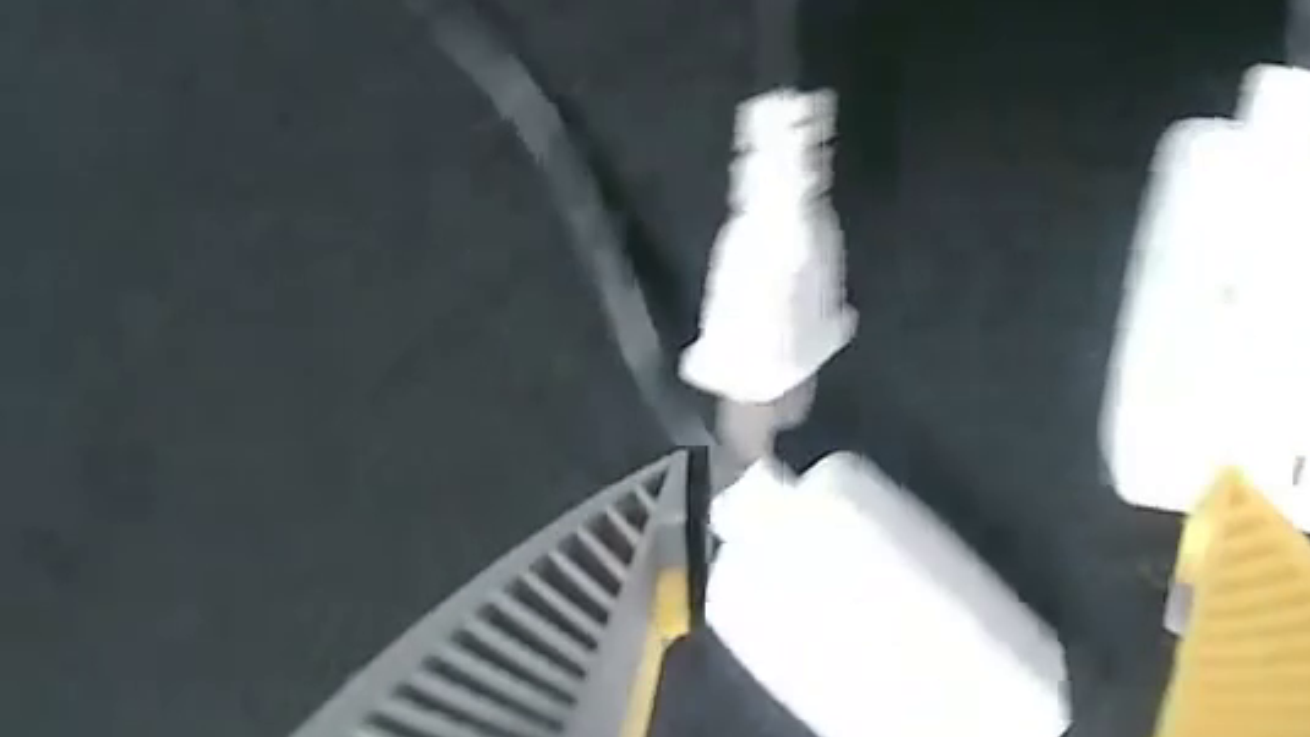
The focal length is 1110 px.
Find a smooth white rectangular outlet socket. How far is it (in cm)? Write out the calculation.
Position in the image: (845, 596)
Opposite edges: (793, 712), (961, 544)
Size in the image = √((961 - 793)² + (712 - 544)²) = 238 px
Real size ≈ 3.4 cm
Depth = focal length × real size / size in the image = 1110 × 3.4 / 238 = 15.9 cm
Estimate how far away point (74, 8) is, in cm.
17.2
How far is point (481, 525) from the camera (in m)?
0.182
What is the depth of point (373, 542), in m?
0.186
